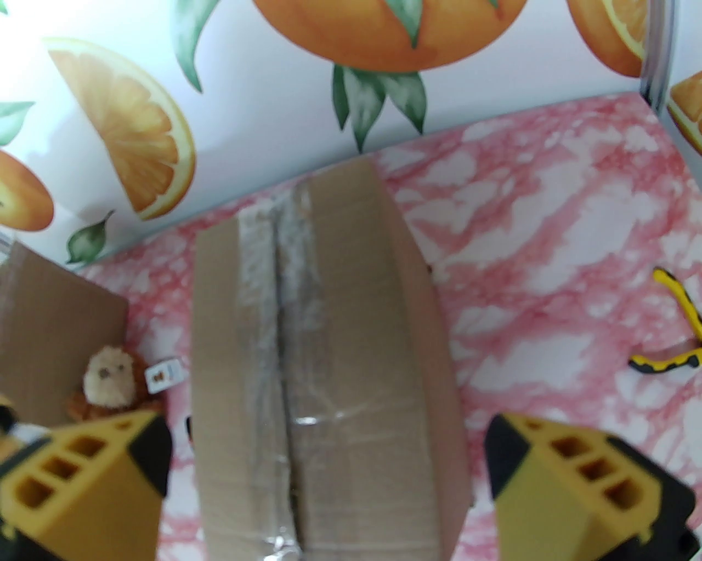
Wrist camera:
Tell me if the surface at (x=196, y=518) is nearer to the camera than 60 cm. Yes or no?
yes
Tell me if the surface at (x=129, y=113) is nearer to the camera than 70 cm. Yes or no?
yes
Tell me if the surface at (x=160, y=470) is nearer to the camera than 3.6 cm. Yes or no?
no
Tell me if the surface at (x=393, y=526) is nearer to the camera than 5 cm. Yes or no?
no
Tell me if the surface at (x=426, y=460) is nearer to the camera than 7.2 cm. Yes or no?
no
